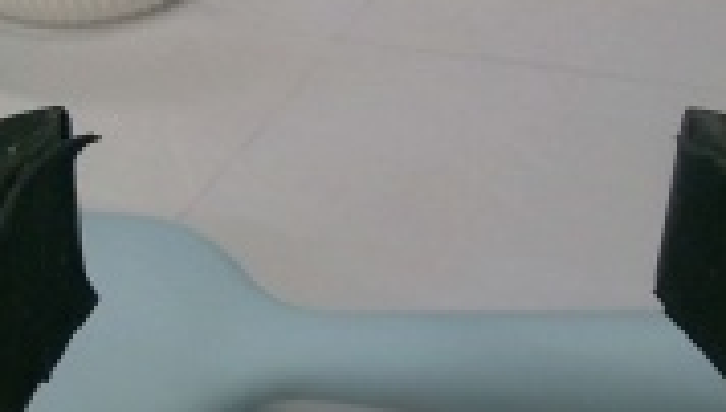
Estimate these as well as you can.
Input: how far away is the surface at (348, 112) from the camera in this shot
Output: Depth: 293 millimetres.
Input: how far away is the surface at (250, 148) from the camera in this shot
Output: Depth: 281 millimetres.
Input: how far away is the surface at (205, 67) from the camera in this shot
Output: Depth: 322 millimetres.
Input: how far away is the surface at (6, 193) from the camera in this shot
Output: Depth: 78 millimetres.
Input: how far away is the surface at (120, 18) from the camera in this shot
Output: Depth: 357 millimetres.
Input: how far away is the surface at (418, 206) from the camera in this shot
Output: Depth: 255 millimetres.
